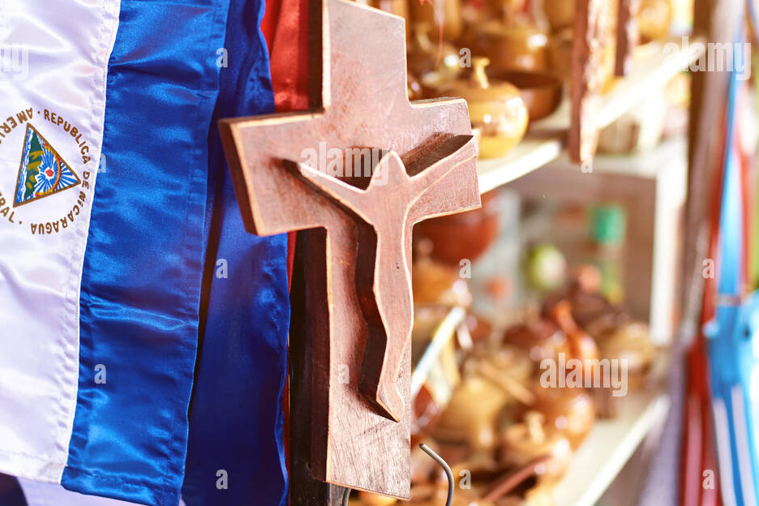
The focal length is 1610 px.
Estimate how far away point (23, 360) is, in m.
1.052
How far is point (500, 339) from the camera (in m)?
1.634
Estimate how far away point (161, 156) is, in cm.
102.4
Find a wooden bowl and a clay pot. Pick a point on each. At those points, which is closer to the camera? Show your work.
Wooden bowl: at (537, 92), depth ≈ 134.6 cm
Clay pot: at (492, 111), depth ≈ 122.3 cm
Compare the depths: 122.3 < 134.6
Closer to the camera: clay pot
